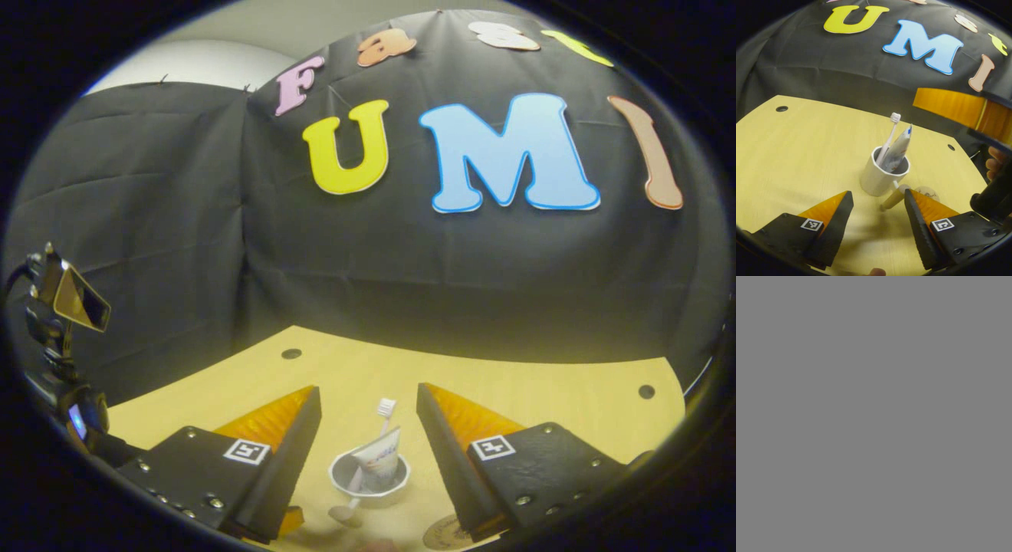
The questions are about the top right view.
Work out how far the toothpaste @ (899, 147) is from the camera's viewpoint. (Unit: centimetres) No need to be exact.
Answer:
21 cm
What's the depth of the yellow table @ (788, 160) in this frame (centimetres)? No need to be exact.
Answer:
26 cm
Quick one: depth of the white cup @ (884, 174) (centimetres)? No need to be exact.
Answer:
21 cm
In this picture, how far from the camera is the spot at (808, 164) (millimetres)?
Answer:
277 mm
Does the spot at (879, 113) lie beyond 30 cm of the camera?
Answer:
yes
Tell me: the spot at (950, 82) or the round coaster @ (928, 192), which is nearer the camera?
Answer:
the round coaster @ (928, 192)
